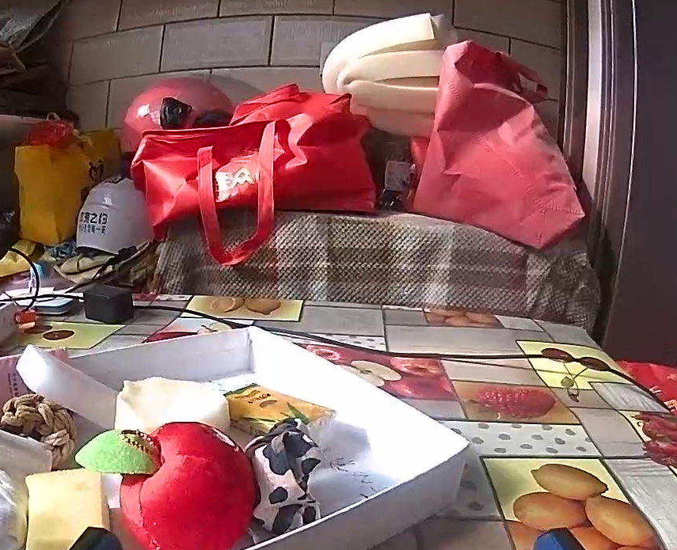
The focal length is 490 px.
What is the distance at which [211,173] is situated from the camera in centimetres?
76.9

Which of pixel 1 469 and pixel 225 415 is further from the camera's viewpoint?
pixel 225 415

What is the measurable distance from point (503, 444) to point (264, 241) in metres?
0.553

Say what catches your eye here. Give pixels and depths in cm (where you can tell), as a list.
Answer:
- cow-print cloth (287, 475): 20.2 cm
- shallow white tray (382, 510): 21.0 cm
- knotted rope ball (41, 419)
- yellow sponge (65, 510): 17.9 cm
- red plush apple (188, 495): 18.3 cm

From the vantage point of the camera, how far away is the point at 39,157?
84.2 cm

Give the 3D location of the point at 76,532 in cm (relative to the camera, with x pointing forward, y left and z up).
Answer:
(16.6, 11.5, -10.5)

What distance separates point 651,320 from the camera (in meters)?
0.719

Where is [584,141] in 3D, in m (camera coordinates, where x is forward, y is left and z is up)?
(0.837, -0.465, 0.281)

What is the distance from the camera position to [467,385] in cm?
43.9

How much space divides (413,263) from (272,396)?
0.480 meters

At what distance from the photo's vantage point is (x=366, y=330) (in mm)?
584

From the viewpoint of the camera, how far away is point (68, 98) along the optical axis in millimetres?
1104

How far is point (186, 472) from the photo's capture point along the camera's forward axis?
7.43 inches

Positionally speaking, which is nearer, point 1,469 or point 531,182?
point 1,469

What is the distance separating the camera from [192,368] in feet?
1.325

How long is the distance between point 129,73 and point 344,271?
0.804 meters

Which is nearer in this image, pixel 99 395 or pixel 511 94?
pixel 99 395
